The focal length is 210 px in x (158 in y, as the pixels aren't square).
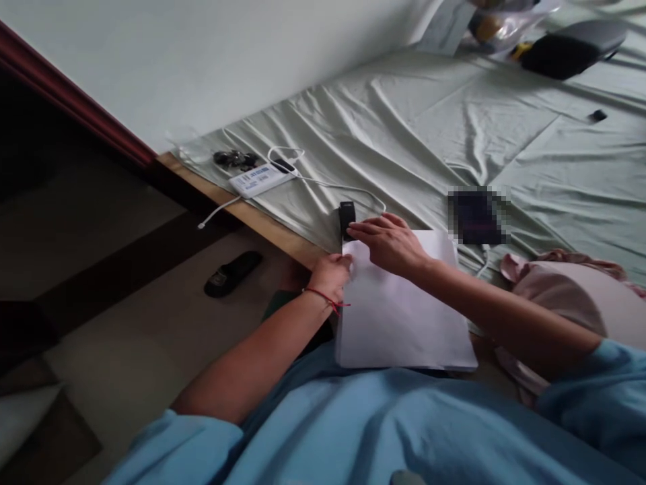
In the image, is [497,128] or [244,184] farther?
[497,128]

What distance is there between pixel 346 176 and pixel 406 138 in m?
0.240

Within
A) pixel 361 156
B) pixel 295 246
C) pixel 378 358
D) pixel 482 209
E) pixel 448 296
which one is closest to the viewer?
pixel 448 296

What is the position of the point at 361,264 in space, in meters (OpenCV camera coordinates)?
(0.069, 0.052, 0.372)

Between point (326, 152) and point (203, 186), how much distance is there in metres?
0.321

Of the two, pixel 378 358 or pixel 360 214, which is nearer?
pixel 378 358

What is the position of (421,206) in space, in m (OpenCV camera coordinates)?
(0.220, -0.104, 0.458)

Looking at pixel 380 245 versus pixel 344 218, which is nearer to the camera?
pixel 380 245

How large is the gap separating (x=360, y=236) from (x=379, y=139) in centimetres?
42.2

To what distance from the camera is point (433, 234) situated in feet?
1.332

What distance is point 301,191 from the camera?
1.624 feet

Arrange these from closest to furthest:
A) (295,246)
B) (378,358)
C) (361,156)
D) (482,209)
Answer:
1. (378,358)
2. (295,246)
3. (482,209)
4. (361,156)

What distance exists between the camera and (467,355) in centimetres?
30.8

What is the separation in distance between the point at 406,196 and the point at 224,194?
0.420 meters

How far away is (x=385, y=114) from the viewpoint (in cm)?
61.6

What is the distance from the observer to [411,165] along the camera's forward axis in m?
0.512

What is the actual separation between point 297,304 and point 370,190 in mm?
366

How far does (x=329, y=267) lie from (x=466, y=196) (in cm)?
40.8

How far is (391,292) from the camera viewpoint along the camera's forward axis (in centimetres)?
35.0

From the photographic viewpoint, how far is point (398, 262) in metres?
0.302

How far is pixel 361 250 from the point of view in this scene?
397mm

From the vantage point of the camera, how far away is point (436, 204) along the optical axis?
0.462m

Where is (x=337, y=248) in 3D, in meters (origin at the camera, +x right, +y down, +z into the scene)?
(0.028, 0.015, 0.411)
